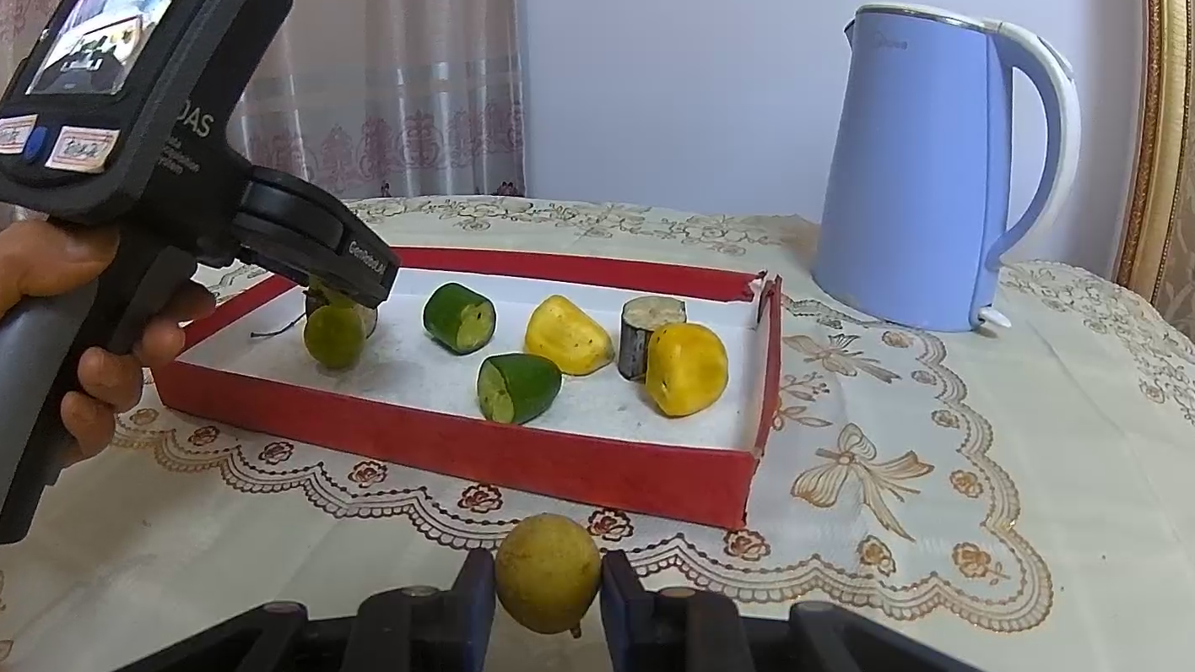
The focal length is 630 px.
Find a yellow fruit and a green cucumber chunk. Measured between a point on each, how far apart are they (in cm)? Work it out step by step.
Yellow fruit: at (684, 360), depth ≈ 27.8 cm
Green cucumber chunk: at (516, 387), depth ≈ 27.6 cm
Difference in the image plane ≈ 7.7 cm
Depth difference = 27.8 − 27.6 = 0.2 cm
Distance = √(difference in the image plane² + depth difference²) = √(7.7² + 0.2²) = 7.7 cm
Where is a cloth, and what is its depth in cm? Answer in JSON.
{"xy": [1022, 498], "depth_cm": 23.0}
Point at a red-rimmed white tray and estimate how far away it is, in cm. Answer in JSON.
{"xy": [605, 448], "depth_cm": 22.0}
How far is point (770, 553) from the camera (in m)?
0.216
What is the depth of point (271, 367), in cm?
34.1
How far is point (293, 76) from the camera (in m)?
0.938
